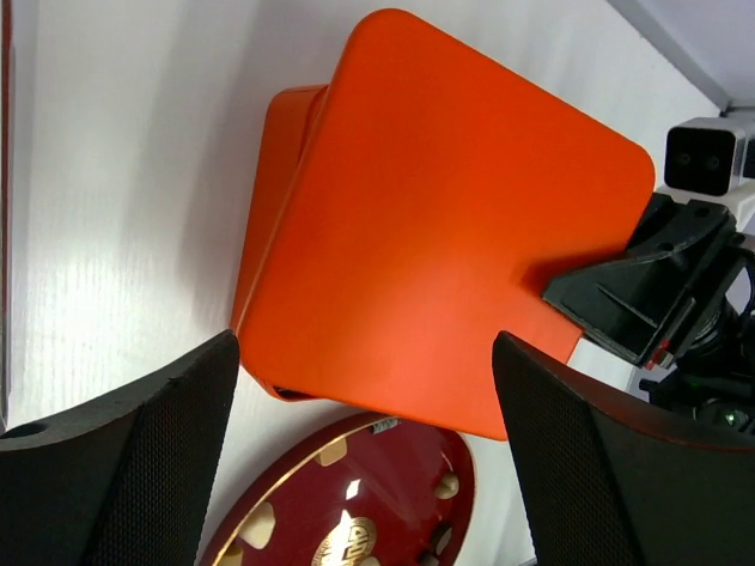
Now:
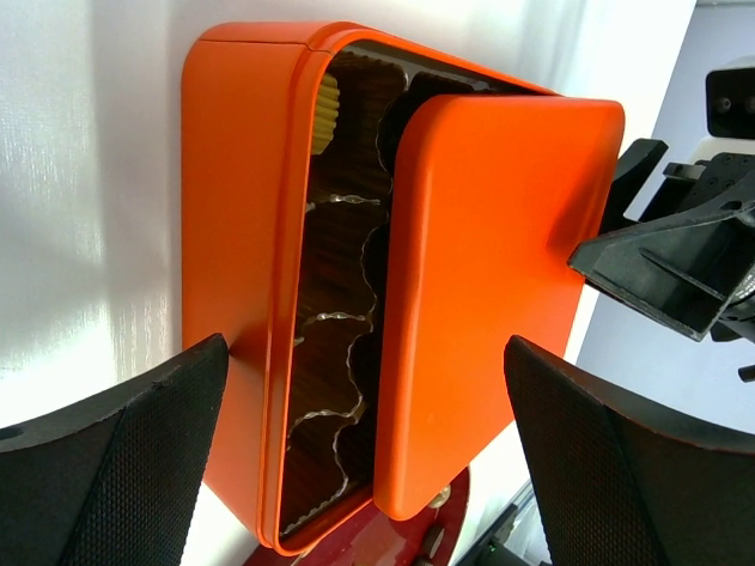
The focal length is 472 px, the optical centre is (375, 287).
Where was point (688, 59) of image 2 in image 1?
hidden
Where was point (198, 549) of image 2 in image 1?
[251, 421]
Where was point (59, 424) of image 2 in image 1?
on the gripper
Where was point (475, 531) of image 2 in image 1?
out of view
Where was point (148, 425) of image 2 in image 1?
on the gripper
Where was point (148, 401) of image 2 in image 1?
on the gripper
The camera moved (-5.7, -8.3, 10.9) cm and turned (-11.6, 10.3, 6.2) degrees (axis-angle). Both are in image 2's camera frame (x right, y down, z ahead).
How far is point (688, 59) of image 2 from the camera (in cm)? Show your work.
Same point in image 1: hidden, so can't triangulate
Depth by eye ≈ 64.8 cm
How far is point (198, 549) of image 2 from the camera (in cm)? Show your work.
Same point in image 1: (251, 421)
Lens distortion: small
Corrected for the turn = (251, 421) rotated by (11.6, -10.3, -6.2) degrees = (173, 344)
Disparity in y = 344 − 549 = -205 px
Pixels from centre = 344 − 287 = 57 px
Depth = (focal length × move down − pixels from centre × move ahead) ÷ disparity = (472 × (-8.3) − 57 × 10.9) ÷ (-205) = (-3917.6 − 621.3) ÷ (-205) = -4538.9 ÷ (-205) = 22.1 cm
